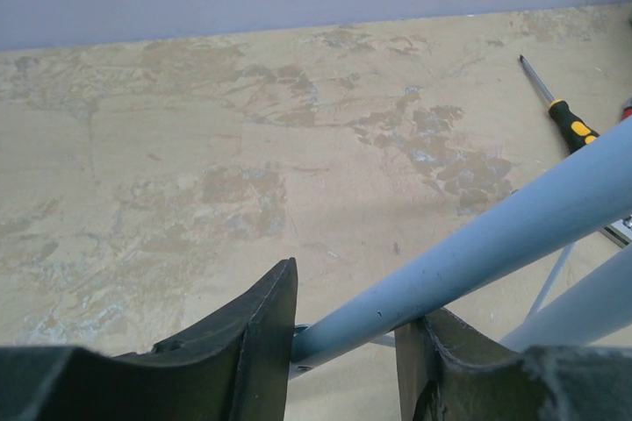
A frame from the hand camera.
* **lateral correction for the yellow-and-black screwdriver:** Right.
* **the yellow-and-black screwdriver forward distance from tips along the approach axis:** 9 in.
